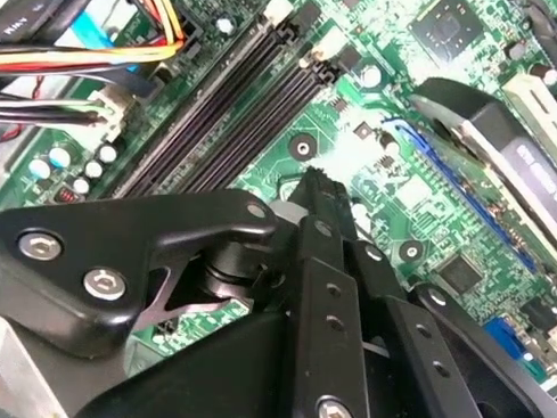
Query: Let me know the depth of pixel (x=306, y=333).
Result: about 0.076 m
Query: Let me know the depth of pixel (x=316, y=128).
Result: about 0.188 m
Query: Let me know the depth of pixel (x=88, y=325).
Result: about 0.067 m
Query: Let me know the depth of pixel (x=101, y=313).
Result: about 0.067 m
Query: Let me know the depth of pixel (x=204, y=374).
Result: about 0.067 m
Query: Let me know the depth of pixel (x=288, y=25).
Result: about 0.155 m
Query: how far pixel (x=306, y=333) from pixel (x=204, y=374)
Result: about 0.019 m
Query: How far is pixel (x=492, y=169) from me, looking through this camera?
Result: about 0.128 m
